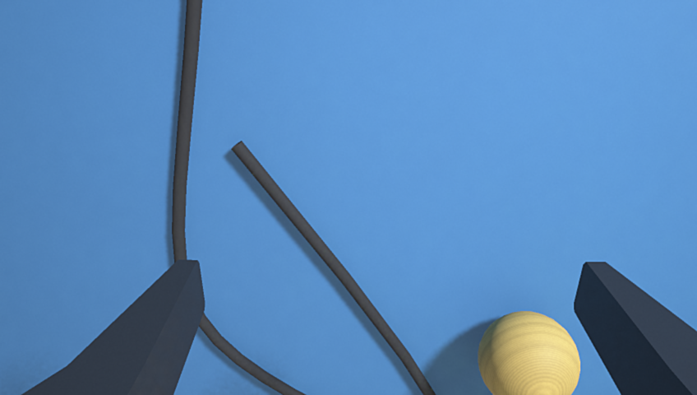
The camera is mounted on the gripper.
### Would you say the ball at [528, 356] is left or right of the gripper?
Right.

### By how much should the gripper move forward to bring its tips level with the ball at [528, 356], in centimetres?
6.1 centimeters.

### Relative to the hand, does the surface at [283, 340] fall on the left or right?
Left.

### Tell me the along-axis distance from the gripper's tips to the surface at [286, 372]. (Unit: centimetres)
9.6 centimeters.

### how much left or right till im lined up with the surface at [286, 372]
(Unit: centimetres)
Left 4.1 centimeters.

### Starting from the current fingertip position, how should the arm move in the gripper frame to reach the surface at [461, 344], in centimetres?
Right 4.5 centimeters, then down 10.5 centimeters, then forward 9.6 centimeters.

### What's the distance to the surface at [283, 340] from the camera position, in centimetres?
25.7 centimeters.

